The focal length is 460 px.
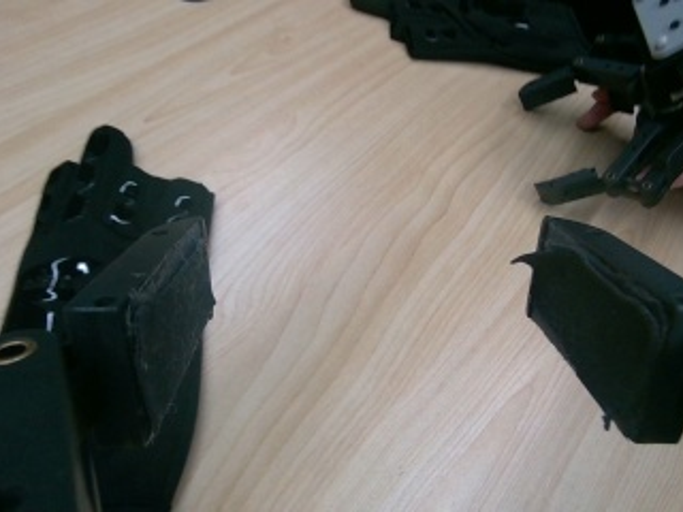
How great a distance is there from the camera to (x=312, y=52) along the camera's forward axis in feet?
1.23

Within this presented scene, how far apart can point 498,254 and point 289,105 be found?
184mm

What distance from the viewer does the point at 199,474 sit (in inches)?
8.68

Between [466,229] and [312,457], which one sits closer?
[312,457]

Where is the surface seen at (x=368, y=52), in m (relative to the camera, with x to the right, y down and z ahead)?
(0.022, -0.171, 0.387)

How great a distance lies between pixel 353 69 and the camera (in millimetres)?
373

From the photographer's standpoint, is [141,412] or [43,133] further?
[43,133]

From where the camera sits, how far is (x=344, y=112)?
349 mm

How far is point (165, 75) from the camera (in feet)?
1.09

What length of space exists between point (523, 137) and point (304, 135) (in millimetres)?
179

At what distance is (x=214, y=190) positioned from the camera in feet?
0.97

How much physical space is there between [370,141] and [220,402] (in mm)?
206

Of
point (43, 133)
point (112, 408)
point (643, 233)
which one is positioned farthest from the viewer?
point (643, 233)

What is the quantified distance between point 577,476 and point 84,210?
309 mm

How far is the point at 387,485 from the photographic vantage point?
23.3 centimetres

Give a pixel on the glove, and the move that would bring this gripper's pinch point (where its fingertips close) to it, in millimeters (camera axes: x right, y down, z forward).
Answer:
(103, 201), offset (-143, -33, 147)

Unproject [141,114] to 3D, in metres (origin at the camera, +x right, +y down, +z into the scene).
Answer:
(-0.136, -0.097, 0.314)

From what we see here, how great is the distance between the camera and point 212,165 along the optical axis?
30.5 centimetres
